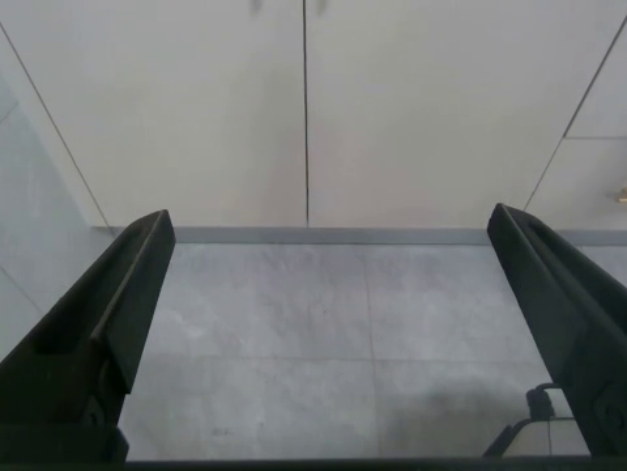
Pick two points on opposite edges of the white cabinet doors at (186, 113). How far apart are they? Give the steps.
True span ≈ 43.0 cm
Endpoints: (43, 113), (303, 113)
Apparent span = 303 − 43 = 260 px
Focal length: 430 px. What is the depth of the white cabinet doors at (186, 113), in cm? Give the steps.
Distance = focal length × true span / apparent span = 430 × 43.0 / 260 = 71.1 cm
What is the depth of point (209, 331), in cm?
88.3
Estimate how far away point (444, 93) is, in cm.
65.5
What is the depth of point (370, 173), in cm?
78.6
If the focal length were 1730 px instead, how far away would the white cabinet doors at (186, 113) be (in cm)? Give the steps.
Distance = focal length × true span / apparent span = 1730 × 43.0 / 260 = 286.1 cm
